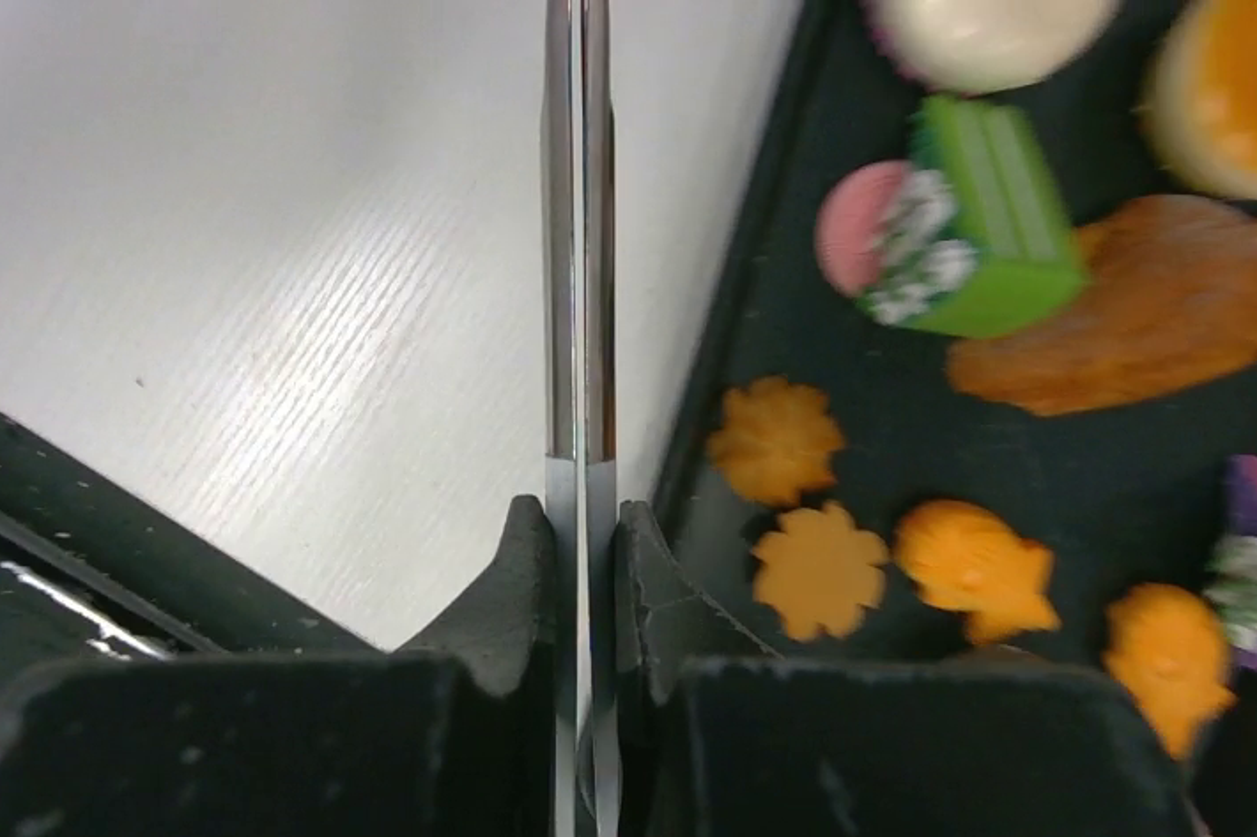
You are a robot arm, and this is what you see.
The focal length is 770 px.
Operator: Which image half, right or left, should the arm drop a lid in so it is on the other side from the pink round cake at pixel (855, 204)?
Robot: left
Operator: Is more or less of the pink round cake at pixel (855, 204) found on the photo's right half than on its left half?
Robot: more
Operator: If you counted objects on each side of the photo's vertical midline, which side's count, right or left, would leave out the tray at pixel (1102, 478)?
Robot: left
